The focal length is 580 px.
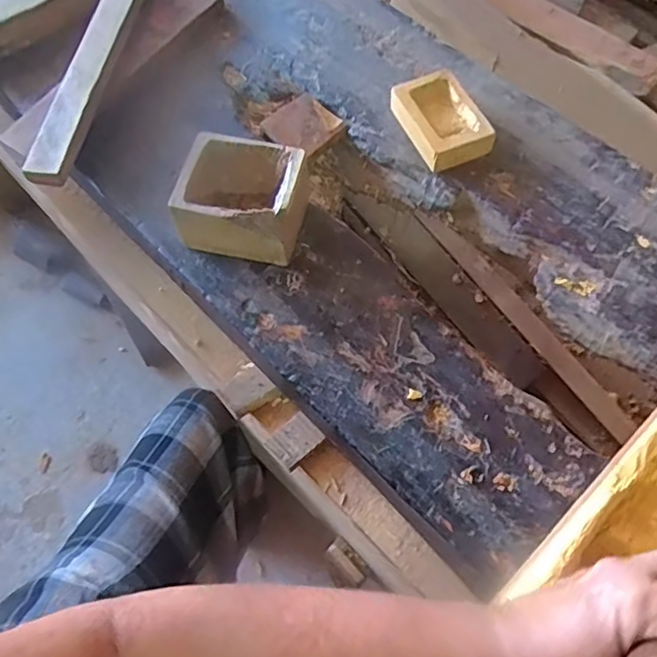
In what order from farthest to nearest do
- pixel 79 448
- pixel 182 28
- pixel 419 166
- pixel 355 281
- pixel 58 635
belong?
pixel 79 448, pixel 182 28, pixel 419 166, pixel 355 281, pixel 58 635

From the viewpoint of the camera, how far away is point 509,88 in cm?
60.3

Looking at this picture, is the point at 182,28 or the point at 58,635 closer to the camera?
the point at 58,635

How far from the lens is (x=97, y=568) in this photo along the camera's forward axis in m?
0.47

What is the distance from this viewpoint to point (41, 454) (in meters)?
1.12

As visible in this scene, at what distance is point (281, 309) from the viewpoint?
49.4 centimetres

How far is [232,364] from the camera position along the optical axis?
1.800ft

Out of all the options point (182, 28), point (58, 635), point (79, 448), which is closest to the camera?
point (58, 635)

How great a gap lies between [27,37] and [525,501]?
70.1cm

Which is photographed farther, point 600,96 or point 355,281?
point 600,96

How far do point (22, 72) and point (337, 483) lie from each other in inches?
22.73

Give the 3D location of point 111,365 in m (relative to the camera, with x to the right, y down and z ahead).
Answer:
(-0.452, 0.076, 1.202)

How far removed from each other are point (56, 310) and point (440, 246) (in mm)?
869

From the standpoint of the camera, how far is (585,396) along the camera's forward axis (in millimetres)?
916

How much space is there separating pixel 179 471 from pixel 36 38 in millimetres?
511

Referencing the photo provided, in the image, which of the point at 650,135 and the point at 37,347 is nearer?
the point at 650,135

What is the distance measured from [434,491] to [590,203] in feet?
1.02

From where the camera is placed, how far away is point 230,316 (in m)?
0.49

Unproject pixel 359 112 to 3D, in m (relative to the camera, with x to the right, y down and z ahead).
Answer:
(0.032, -0.222, 0.593)

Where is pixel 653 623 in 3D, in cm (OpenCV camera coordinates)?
(16.2, 14.6, 28.6)

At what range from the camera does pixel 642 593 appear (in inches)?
11.51

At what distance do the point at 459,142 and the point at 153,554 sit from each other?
46.3 centimetres

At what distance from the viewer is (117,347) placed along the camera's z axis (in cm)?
121.1
